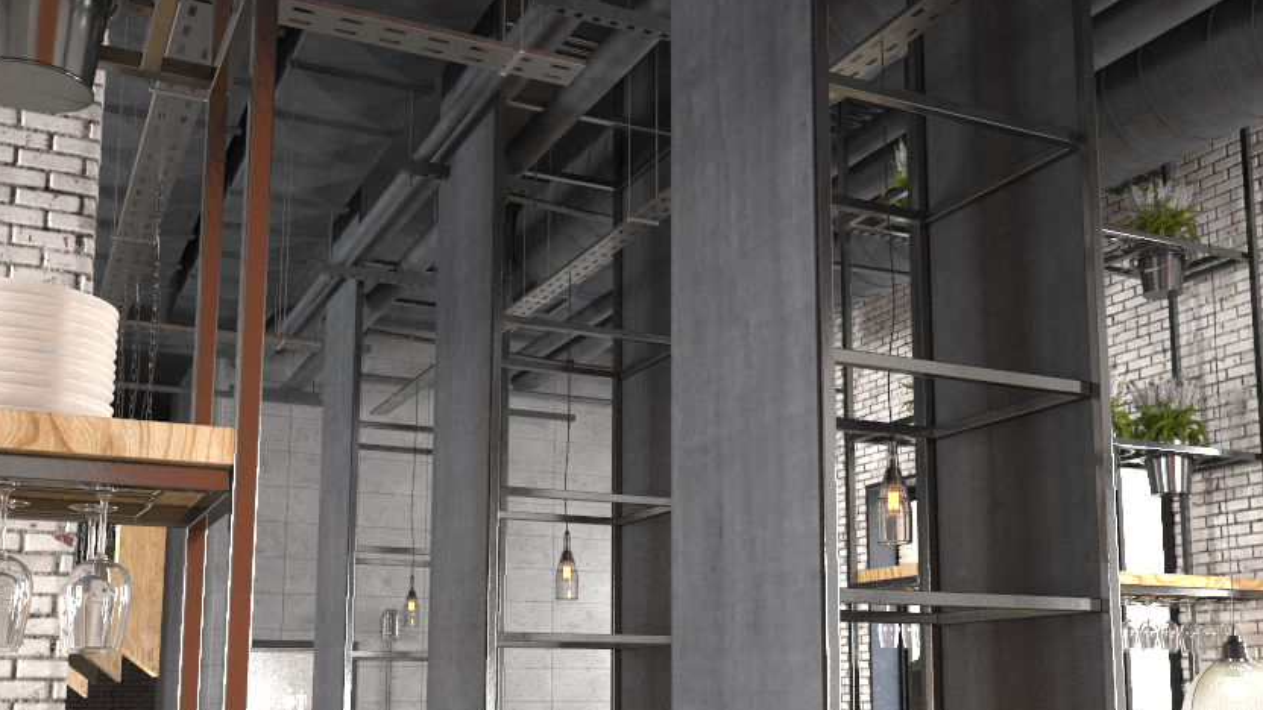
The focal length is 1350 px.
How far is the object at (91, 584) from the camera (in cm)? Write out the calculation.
Edges: (89, 503), (92, 653)
Real size ≈ 27.4 cm
Size in the image = √((92 − 89)² + (653 − 503)²) = 150 px
Depth = focal length × real size / size in the image = 1350 × 27.4 / 150 = 246.6 cm
